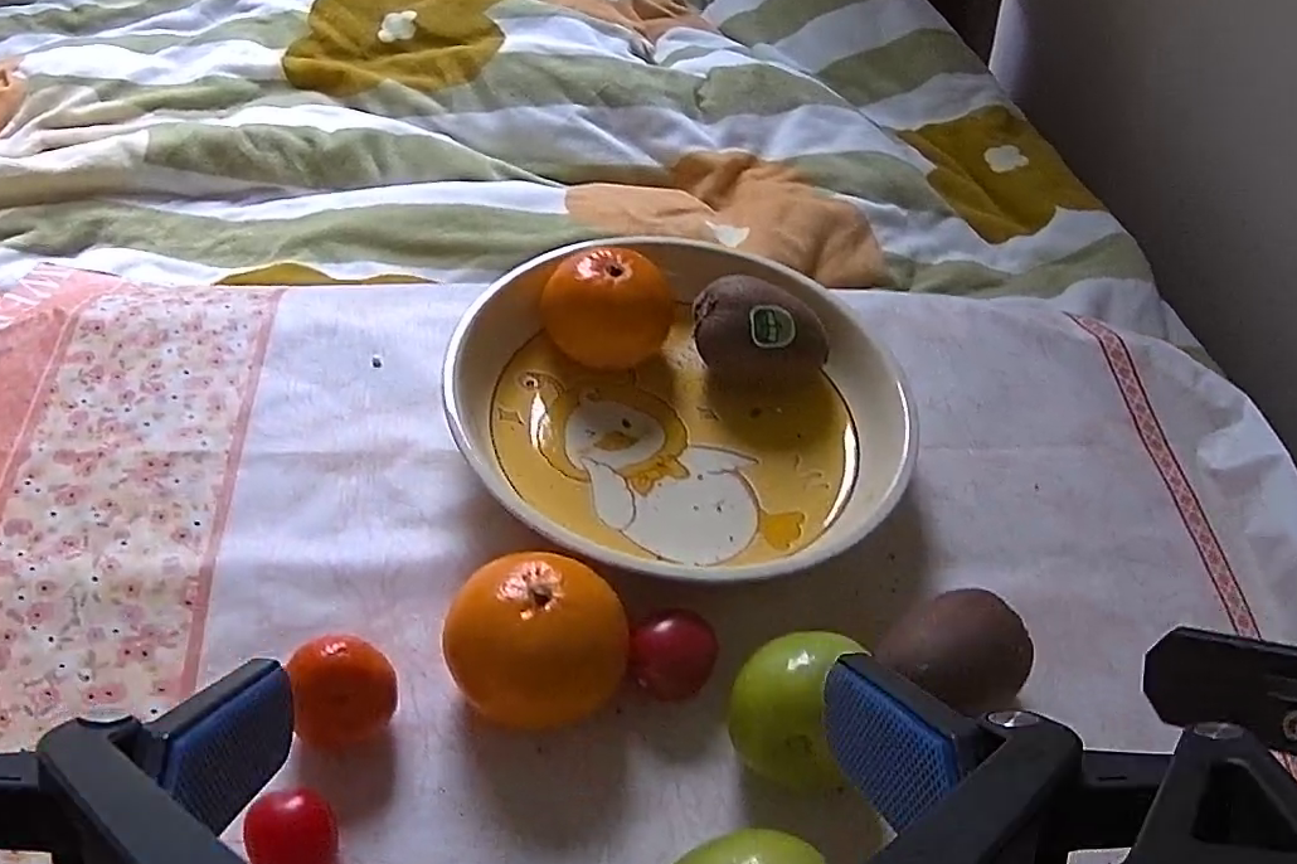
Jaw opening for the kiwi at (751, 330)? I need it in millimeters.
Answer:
59 millimeters or so.
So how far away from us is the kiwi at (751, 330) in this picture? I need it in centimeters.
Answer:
About 39.3 centimeters from the camera.
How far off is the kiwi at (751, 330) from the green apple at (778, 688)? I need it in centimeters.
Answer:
Best guess: 16.9 centimeters.
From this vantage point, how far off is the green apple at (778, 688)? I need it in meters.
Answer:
Depth: 0.283 meters.
